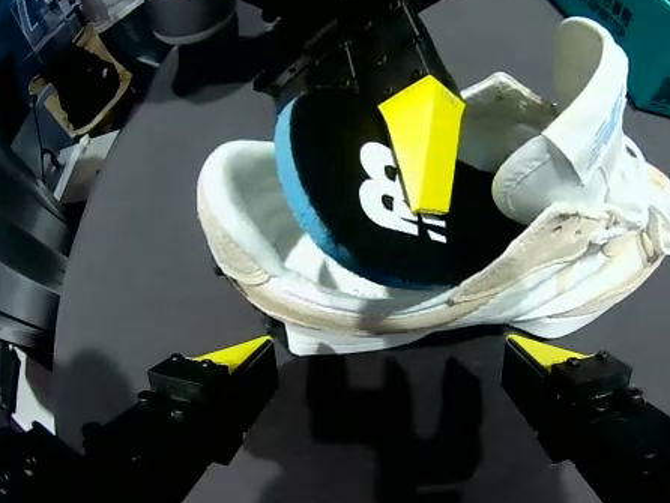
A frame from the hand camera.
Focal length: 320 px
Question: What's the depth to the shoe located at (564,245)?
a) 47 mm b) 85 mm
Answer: b

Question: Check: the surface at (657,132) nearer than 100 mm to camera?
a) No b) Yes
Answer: a

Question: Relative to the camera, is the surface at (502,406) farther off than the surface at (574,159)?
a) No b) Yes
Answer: b

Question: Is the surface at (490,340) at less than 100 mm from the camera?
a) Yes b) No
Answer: b

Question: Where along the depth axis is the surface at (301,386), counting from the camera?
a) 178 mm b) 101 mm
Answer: a

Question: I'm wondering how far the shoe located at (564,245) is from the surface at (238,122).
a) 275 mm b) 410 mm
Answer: a

